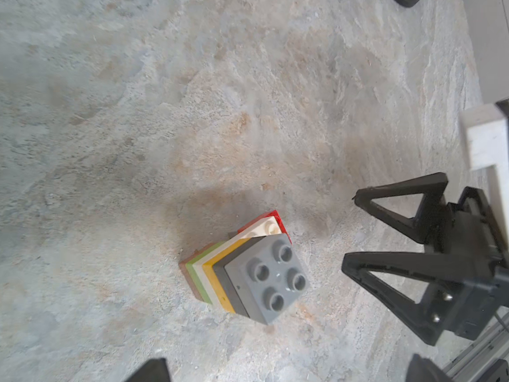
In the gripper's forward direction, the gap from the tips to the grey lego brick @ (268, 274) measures 49 millimeters.
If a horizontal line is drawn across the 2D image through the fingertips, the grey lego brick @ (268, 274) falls above it.
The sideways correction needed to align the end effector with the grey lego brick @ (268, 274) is 10 millimeters to the left.
